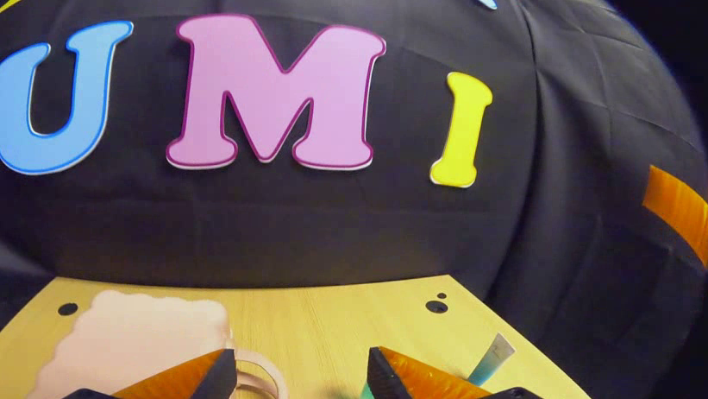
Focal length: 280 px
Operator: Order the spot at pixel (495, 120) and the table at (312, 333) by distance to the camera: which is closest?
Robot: table at (312, 333)
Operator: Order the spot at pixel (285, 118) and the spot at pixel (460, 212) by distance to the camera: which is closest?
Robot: spot at pixel (285, 118)
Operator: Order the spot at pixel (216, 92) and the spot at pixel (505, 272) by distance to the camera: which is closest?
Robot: spot at pixel (216, 92)
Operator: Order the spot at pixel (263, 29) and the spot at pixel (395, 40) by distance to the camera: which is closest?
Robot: spot at pixel (263, 29)
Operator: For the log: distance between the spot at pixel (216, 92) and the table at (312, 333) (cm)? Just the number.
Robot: 47.9
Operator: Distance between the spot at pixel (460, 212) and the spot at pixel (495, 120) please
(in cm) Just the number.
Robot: 27.0
